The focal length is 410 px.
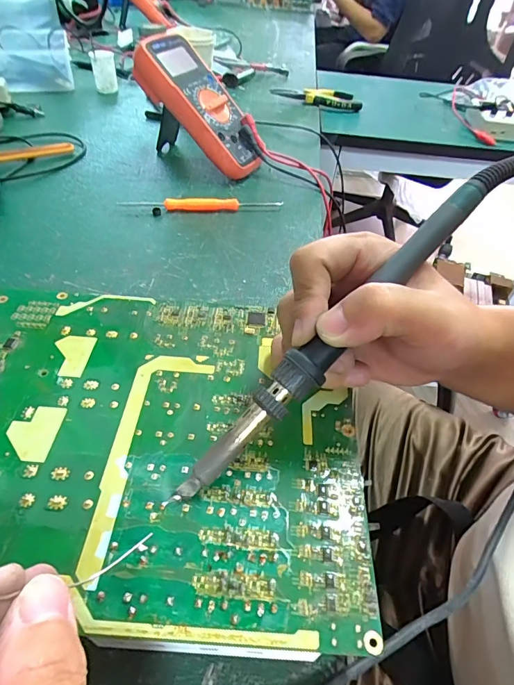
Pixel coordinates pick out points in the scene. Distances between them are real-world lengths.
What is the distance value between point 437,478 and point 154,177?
0.482 metres

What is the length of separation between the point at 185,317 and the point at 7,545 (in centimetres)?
15.9

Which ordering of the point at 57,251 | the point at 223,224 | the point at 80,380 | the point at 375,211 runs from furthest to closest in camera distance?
the point at 375,211, the point at 223,224, the point at 57,251, the point at 80,380

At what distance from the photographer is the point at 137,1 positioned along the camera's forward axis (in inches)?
37.11

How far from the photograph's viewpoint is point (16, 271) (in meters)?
0.357

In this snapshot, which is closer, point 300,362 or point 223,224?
point 300,362

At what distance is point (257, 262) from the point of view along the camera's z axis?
0.386 m

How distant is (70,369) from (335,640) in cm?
19.3

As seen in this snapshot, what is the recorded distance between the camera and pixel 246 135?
48.6 cm

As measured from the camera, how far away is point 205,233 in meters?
0.415

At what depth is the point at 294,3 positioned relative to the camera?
130.7cm

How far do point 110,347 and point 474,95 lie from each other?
83.9 centimetres

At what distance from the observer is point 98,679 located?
0.175 metres

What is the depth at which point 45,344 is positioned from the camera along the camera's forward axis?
25.7 centimetres

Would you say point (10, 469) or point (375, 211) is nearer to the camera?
point (10, 469)

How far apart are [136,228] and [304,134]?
0.321 m

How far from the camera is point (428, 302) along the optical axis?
182mm

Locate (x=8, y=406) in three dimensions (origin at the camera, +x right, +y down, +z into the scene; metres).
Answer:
(-0.137, 0.035, 0.225)

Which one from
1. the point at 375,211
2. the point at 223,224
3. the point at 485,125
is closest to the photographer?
the point at 223,224

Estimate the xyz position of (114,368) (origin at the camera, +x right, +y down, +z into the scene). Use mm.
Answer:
(-86, 16, 247)

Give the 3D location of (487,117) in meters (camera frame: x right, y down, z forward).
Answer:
(0.374, -0.365, 0.659)

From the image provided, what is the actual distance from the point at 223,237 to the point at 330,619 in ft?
1.101

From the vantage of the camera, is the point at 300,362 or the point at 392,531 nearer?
the point at 300,362
